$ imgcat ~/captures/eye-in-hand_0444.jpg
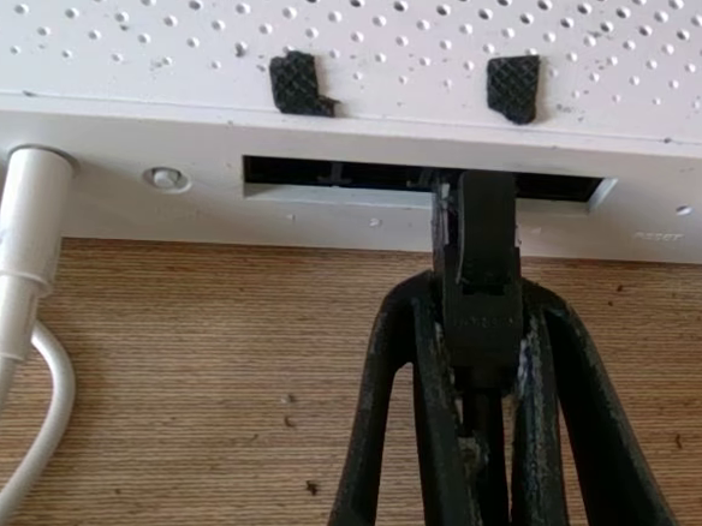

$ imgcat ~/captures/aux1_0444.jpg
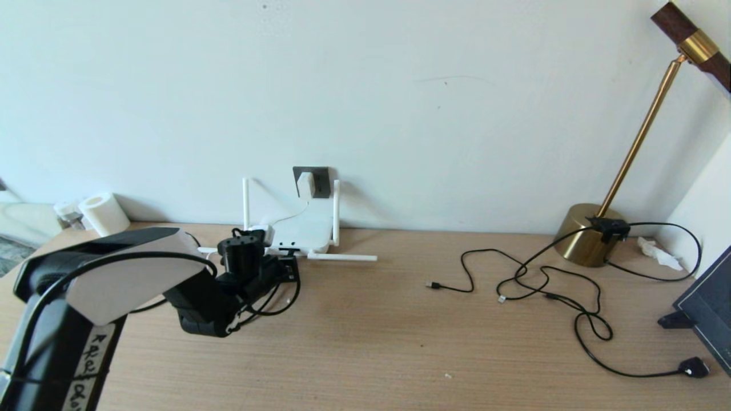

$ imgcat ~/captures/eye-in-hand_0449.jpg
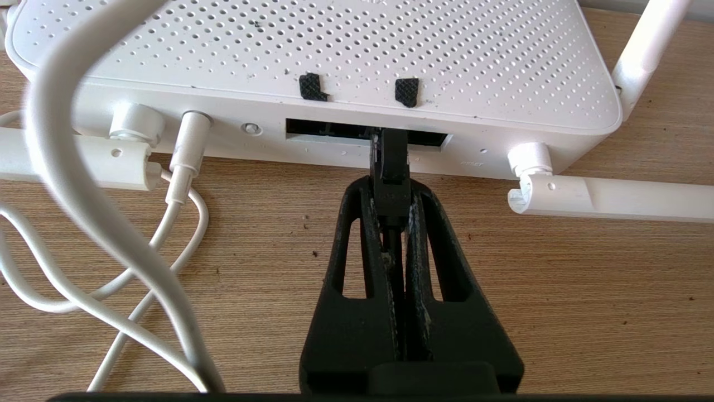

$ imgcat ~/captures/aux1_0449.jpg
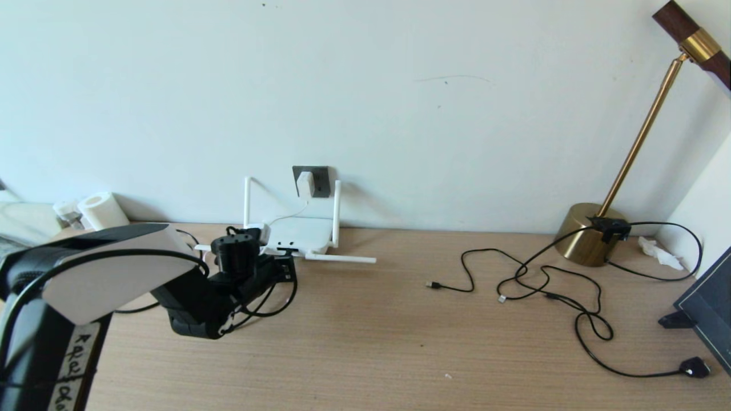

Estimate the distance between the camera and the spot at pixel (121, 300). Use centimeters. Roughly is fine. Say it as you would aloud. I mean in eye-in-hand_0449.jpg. Twelve centimetres
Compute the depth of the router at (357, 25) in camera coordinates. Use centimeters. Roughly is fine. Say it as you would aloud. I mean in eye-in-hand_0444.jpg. Eleven centimetres
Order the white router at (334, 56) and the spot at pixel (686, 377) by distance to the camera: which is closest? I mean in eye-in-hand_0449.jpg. The white router at (334, 56)
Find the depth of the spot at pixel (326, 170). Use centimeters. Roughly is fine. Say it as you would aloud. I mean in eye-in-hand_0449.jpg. Fourteen centimetres
